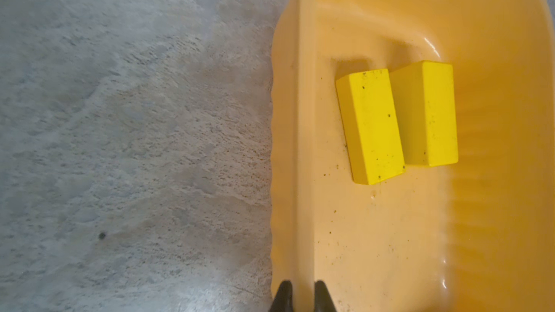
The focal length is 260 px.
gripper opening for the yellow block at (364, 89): 3.4 cm.
